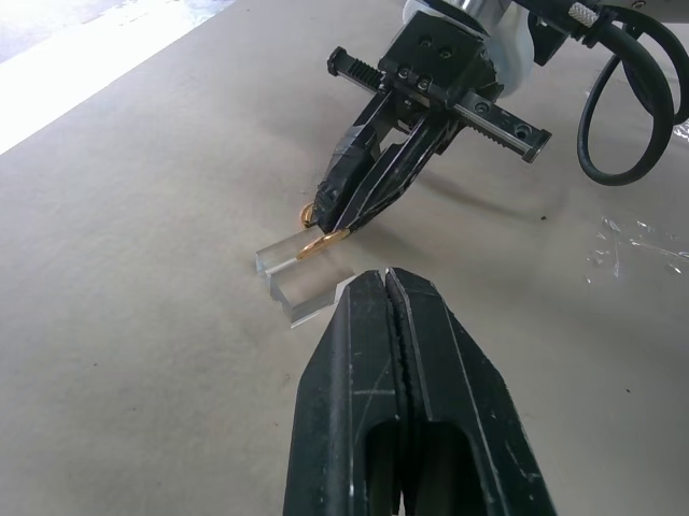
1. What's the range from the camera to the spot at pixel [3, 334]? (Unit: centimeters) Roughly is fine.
15
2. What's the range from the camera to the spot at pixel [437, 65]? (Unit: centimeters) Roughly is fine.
17
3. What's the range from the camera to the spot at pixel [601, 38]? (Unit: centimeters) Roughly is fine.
15
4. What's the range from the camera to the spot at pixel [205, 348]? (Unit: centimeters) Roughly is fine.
16
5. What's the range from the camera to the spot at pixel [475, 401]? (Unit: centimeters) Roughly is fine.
6
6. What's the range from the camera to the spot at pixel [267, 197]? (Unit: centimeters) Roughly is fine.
20
